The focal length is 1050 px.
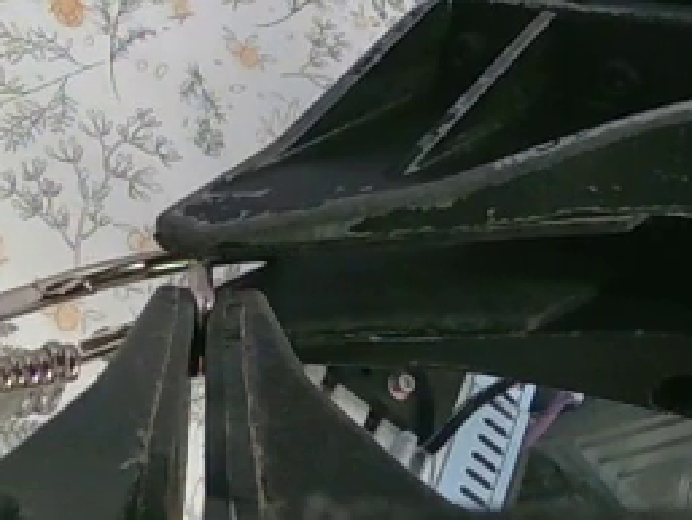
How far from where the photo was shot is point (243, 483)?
0.08 metres

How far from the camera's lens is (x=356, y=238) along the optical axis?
0.16 metres

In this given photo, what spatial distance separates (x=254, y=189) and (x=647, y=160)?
0.06 metres

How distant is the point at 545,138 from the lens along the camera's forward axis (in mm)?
177

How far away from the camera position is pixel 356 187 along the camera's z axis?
0.530 feet

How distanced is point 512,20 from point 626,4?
0.02 m

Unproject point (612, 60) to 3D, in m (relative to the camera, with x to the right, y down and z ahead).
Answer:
(0.044, -0.034, 0.179)

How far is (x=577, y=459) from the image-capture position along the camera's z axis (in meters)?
1.26

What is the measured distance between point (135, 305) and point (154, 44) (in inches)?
5.90

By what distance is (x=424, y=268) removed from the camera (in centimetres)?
17.3

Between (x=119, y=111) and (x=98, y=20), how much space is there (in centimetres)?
5.4

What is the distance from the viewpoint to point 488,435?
1.901 feet

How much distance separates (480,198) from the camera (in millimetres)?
154

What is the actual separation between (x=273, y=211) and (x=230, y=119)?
0.41m

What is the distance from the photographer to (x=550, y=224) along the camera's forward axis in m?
0.16

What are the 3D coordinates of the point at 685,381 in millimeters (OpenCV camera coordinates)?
(52, 18, 171)

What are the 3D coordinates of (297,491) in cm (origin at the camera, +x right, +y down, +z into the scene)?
(-0.4, 1.7, 7.9)
